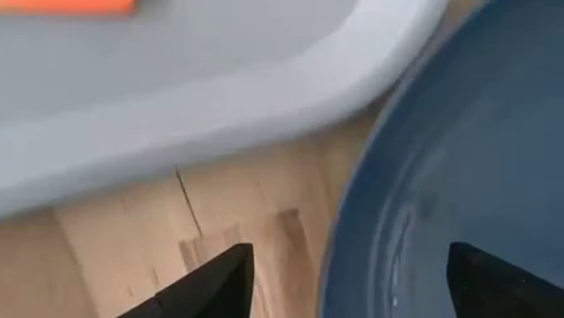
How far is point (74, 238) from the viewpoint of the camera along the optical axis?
0.145 metres

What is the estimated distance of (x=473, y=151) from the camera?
6.38 inches

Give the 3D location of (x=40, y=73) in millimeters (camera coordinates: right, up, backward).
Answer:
(-72, 25, -134)

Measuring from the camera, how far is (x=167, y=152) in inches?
4.89

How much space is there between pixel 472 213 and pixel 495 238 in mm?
17

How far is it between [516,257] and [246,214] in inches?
4.70

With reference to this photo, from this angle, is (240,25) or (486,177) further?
(486,177)

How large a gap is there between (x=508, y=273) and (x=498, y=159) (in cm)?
9.7

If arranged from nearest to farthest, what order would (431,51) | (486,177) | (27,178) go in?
(27,178)
(431,51)
(486,177)

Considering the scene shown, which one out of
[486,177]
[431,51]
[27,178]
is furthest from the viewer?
[486,177]

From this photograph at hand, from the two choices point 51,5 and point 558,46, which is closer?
point 51,5

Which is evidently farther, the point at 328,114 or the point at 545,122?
the point at 545,122

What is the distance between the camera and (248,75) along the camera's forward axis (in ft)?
0.454

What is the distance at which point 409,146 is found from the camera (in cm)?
15.2

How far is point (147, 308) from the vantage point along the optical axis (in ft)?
0.226

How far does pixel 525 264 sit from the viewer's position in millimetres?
175

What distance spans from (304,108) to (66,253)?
0.094 metres

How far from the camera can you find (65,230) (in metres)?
0.144

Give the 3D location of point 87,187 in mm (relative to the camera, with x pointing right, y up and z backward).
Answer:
(-55, -8, -124)

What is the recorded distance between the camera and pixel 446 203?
0.163 meters

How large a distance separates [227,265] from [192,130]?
2.00 inches

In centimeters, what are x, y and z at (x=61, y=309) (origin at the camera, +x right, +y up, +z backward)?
(-7.6, -5.2, -14.8)

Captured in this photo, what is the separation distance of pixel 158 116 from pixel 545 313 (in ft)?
0.364
